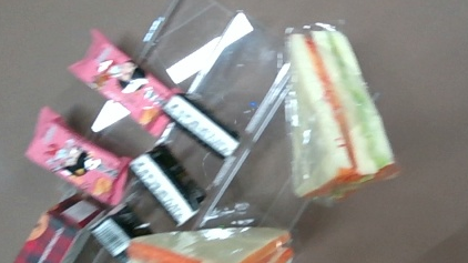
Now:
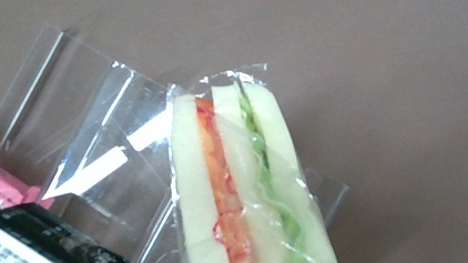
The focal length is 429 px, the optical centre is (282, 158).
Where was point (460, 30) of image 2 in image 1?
[462, 4]
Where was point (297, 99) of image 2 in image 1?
hidden
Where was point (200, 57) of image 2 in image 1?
[279, 9]
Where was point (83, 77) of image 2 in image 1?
[198, 17]
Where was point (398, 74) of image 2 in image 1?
[415, 32]
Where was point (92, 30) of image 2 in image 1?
out of view
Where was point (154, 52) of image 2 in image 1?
[248, 4]
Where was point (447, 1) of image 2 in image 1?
out of view
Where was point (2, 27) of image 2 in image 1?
out of view
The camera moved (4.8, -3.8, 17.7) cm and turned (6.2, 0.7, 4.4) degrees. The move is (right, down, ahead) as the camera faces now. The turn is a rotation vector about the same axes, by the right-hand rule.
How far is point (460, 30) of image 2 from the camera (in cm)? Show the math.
Match in image 1: (462, 4)
Lens distortion: small
Corrected for the turn = (462, 4) rotated by (-6.2, -0.7, -4.4) degrees = (440, 43)
Disparity in x = 440 - 460 = -20 px
Pixels from centre = 440 - 282 = 158 px
Depth = (focal length * move right - pixels from centre * move ahead) / disparity = (429 * 4.8 - 158 * 17.7) / (-20) = (2059.2 - 2796.6) / (-20) = -737.4 / (-20) = 36.9 cm
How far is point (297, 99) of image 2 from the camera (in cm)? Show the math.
Match in image 1: hidden, so can't triangulate
Depth by eye: about 36.5 cm
